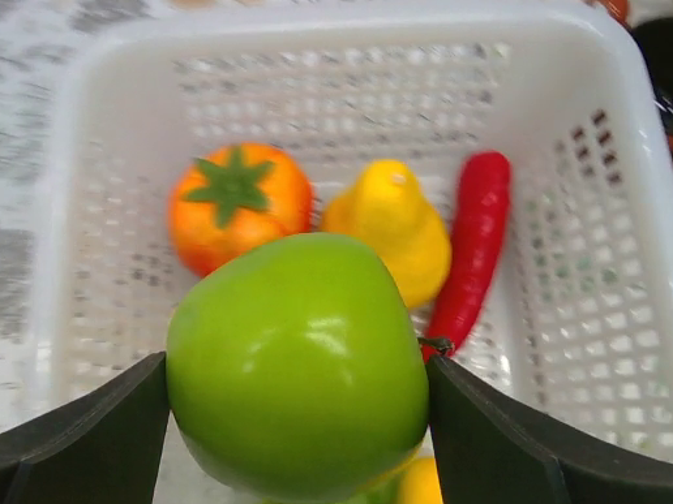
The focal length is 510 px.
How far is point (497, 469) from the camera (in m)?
0.09
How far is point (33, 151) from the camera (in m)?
0.34
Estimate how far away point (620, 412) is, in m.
0.23
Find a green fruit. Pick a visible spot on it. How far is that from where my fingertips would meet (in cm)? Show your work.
Where the fingertips would meet: pixel (299, 368), depth: about 14.9 cm
Green fruit: pixel (299, 384), depth: about 11.3 cm
Ahead = object depth - fingertip depth = 11.3 - 14.9 = -3.6 cm
Right of the fingertips: about 0.0 cm
Down from the fingertips: about -0.1 cm
Straight-line distance = sqrt(ahead^2 + right^2 + down^2) = sqrt((-3.6)^2 + 0.0^2 + (-0.1)^2) = 3.6 cm
